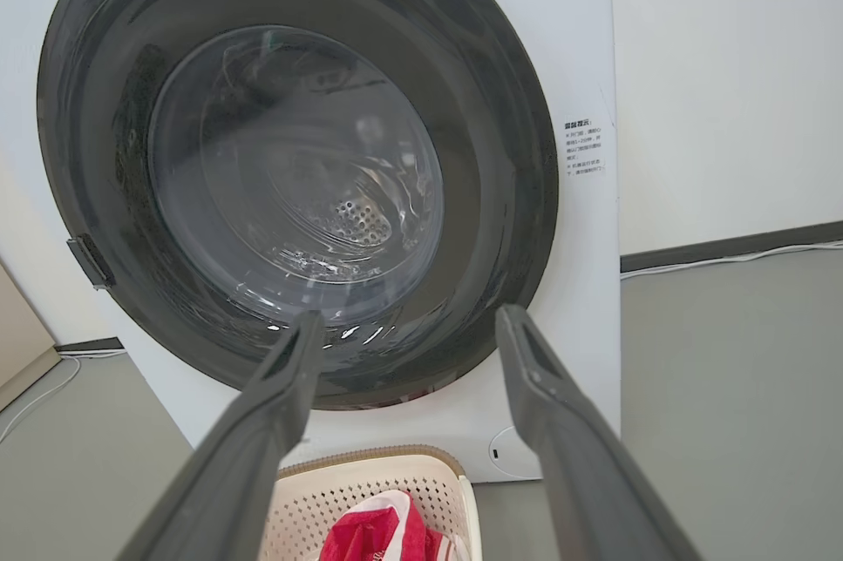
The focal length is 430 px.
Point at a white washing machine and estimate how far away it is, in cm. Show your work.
Pixel: (302, 113)
Edge pixels: (39, 207), (616, 207)
Size in the image = 616 - 39 = 577 px
Real size ~ 58.7 cm
Distance from the camera = focal length * real size / size in the image = 430 * 58.7 / 577 = 43.7 cm
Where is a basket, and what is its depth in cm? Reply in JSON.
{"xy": [324, 485], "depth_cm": 58.3}
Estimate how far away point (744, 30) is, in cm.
71.9
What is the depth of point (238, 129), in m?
0.445
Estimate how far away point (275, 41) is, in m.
0.369
